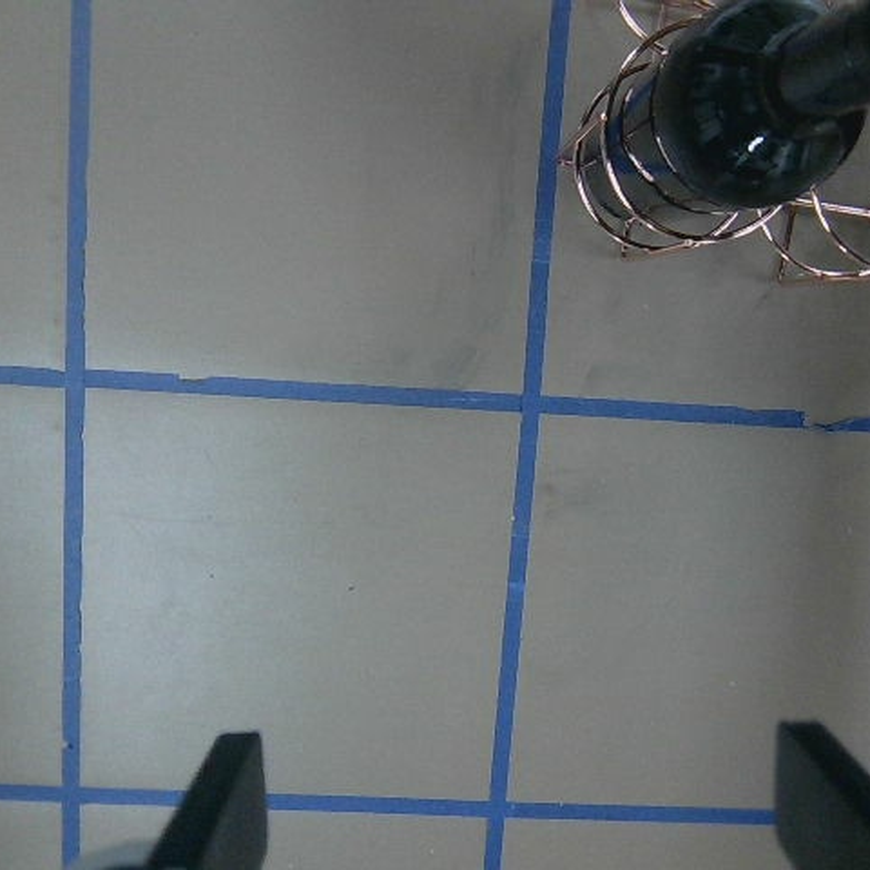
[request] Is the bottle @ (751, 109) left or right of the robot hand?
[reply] right
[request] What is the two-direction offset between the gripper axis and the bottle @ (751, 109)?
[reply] right by 8.0 centimeters and up by 15.0 centimeters
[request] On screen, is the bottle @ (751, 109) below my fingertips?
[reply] nope
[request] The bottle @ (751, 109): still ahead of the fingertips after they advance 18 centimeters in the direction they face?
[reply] nope
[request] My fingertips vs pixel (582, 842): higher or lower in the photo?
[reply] higher
